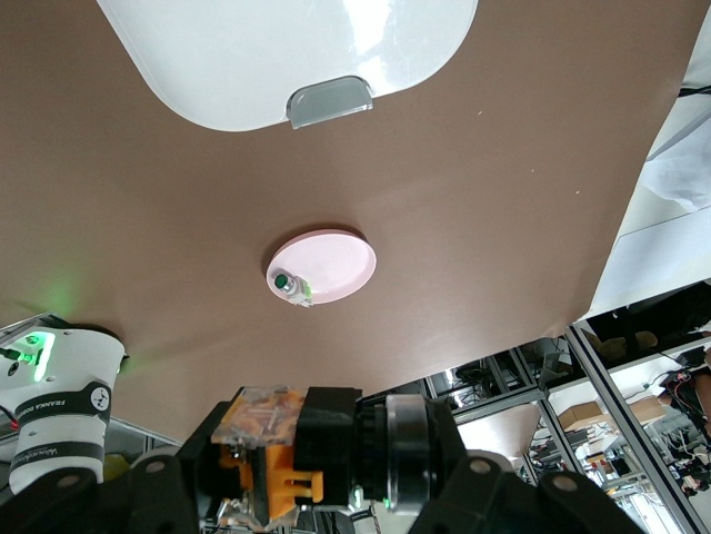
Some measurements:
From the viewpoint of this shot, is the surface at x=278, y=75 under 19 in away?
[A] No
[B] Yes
B
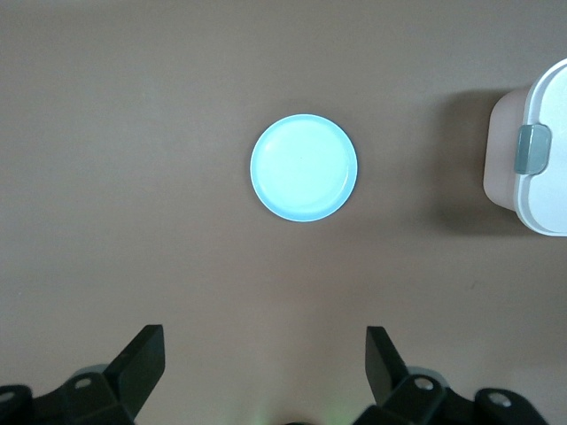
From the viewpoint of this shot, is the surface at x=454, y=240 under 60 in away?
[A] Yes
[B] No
A
